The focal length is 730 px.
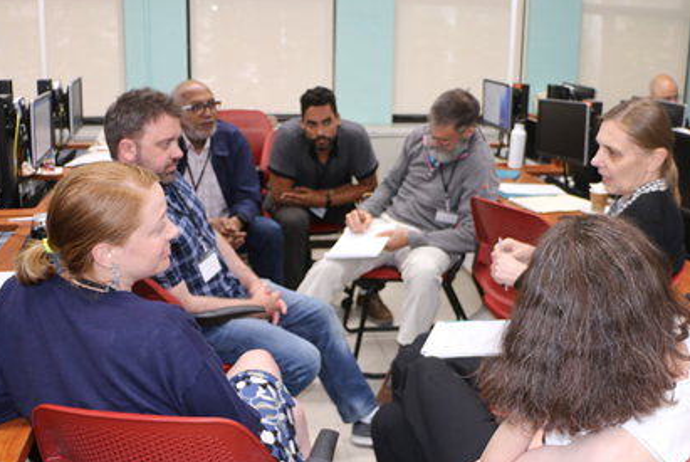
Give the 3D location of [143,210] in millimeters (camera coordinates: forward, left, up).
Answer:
(1604, 432, 44)

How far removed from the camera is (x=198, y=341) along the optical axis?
150 cm

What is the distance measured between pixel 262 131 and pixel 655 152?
289 cm

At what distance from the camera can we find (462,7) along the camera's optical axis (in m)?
6.25

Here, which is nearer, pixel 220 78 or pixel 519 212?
pixel 519 212

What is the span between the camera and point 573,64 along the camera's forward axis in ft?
21.2

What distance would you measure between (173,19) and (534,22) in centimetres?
304

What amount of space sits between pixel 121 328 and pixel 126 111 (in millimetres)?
1171

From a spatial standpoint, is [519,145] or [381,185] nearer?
[381,185]

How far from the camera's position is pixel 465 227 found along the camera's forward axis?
326cm

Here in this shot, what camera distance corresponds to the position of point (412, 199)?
11.7 ft

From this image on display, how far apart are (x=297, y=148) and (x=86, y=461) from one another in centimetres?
267

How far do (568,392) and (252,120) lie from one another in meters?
3.85

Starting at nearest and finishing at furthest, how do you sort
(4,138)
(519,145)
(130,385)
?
(130,385) < (4,138) < (519,145)

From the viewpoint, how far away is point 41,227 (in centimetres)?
240

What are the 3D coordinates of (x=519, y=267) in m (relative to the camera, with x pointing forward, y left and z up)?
(2.25, -0.54, -0.11)

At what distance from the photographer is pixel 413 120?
6.45m

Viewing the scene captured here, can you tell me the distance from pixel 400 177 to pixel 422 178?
16 cm

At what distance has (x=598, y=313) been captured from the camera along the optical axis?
118 centimetres

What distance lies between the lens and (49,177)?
411cm

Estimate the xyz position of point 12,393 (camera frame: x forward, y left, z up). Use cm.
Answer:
(150, 66, -32)

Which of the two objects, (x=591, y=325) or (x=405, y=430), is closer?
(x=591, y=325)

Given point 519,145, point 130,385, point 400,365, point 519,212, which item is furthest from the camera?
point 519,145
